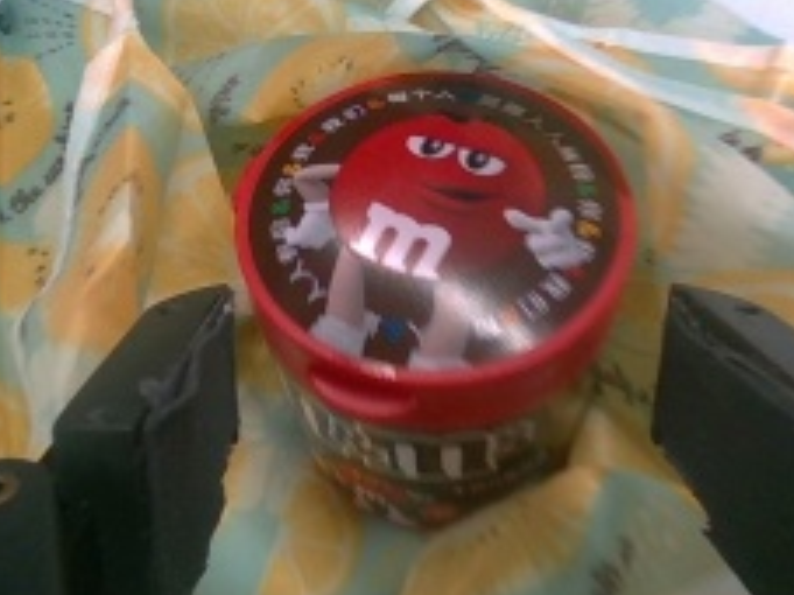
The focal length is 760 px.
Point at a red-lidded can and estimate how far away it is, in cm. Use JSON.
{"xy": [438, 222], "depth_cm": 11.7}
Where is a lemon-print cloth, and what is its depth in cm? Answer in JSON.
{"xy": [169, 29], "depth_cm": 19.9}
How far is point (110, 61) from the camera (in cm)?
15.6
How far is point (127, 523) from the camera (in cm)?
6.8
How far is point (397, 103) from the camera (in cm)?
13.4
